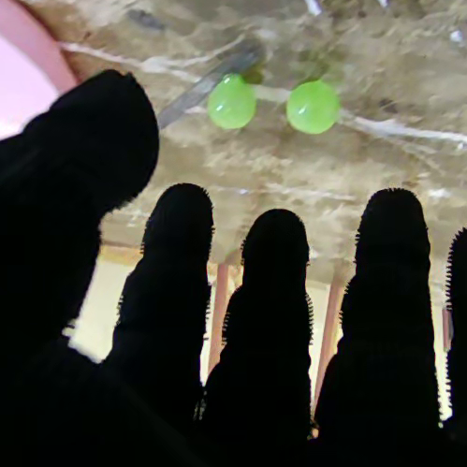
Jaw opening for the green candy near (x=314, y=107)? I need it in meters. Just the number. 0.021
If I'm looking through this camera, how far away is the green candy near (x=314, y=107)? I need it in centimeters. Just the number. 19.9
